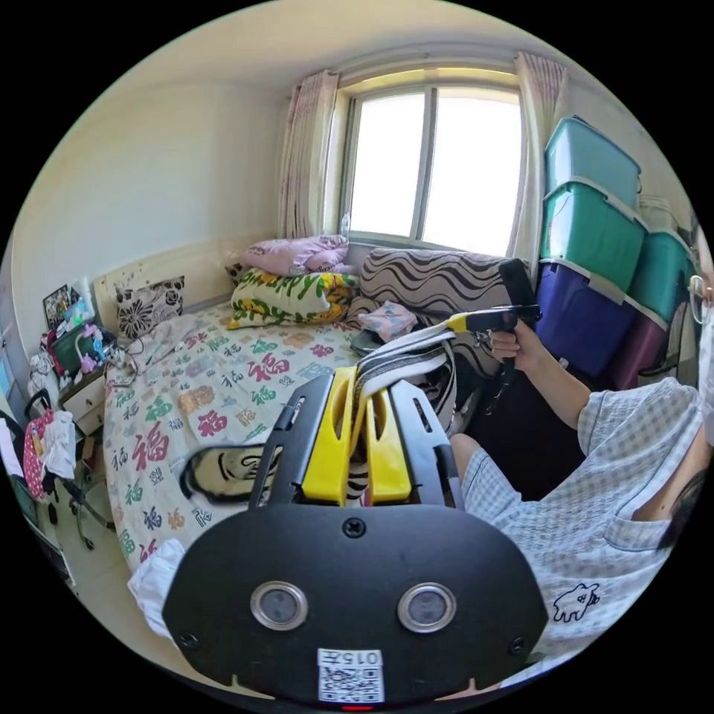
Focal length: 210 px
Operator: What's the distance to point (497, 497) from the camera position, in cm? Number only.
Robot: 37.9
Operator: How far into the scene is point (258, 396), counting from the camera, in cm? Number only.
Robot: 72.6
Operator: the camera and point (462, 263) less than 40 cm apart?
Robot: no
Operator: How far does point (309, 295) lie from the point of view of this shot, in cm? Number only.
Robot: 110.9
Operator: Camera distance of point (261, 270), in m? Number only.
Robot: 1.311
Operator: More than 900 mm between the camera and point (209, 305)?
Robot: yes
